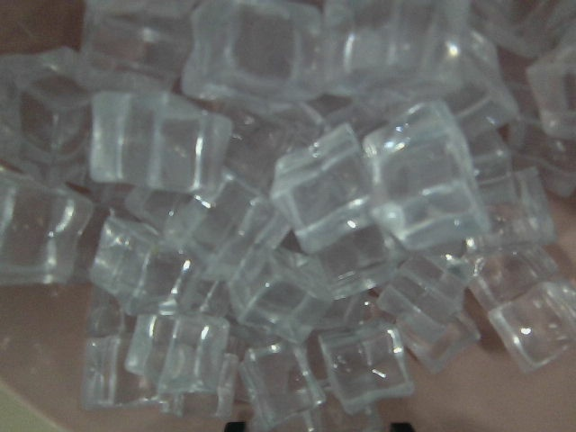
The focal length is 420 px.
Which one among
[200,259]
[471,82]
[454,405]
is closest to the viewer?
[471,82]

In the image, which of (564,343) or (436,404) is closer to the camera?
(564,343)

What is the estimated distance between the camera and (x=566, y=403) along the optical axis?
13.6 cm

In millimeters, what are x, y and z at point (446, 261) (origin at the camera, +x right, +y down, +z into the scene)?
(53, 14, 140)

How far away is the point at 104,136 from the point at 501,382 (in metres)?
0.150

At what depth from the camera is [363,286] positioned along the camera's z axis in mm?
127

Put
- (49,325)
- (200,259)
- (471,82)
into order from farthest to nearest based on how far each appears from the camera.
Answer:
1. (49,325)
2. (200,259)
3. (471,82)

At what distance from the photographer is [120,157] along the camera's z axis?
9.5 centimetres

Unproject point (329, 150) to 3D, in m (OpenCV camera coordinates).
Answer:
(0.010, -0.016, 0.101)

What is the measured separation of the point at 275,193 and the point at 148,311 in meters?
0.054

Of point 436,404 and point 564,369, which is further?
point 436,404

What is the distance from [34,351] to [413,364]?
13.4 cm

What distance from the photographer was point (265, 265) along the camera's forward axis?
0.376 ft

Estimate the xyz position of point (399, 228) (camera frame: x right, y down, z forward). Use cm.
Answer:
(2.4, 0.2, 9.2)

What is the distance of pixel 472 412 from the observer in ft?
0.498

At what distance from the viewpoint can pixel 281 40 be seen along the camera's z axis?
3.42 inches

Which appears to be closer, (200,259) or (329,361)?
(200,259)

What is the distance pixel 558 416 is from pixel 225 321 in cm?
11.3

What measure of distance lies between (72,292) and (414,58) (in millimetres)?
127

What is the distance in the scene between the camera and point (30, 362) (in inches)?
5.09

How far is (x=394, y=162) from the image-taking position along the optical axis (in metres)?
0.093

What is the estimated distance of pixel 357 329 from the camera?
5.65 inches
